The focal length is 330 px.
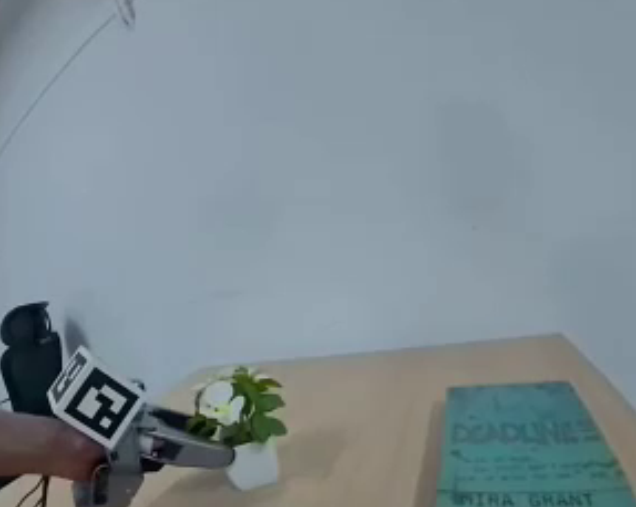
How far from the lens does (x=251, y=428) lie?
315 mm

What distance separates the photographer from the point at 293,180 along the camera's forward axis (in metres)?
0.884

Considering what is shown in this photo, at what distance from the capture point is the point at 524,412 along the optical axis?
1.058 ft

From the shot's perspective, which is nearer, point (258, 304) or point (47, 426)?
point (47, 426)

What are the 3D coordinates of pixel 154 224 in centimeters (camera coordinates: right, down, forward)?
(-52.9, -11.5, 106.4)

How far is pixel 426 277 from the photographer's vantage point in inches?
30.65

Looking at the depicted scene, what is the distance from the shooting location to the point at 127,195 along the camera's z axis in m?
1.100

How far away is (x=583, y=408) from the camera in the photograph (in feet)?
0.980

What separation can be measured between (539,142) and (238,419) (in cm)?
78.9

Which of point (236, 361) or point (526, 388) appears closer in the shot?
point (526, 388)

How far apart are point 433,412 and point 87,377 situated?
438mm

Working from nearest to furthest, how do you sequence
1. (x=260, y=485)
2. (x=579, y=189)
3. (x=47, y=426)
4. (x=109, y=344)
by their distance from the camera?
(x=47, y=426)
(x=260, y=485)
(x=579, y=189)
(x=109, y=344)

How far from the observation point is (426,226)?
0.775 meters

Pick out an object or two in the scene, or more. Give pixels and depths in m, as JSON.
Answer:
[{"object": "plant", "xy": [244, 412], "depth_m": 0.317}]

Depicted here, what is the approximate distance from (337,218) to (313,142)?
19.6 centimetres

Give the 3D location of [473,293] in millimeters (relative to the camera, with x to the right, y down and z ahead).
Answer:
(354, 77, 741)

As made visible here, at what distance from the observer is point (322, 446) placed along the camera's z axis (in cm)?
39.5

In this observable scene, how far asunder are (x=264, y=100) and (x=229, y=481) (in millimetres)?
884
